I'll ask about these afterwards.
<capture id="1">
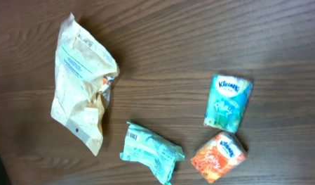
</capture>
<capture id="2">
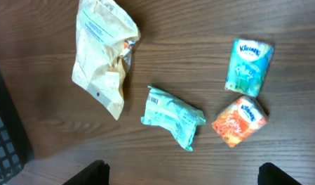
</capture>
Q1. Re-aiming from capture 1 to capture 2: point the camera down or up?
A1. down

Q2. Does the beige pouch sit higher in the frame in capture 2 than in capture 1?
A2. yes

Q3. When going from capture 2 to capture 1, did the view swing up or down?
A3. up

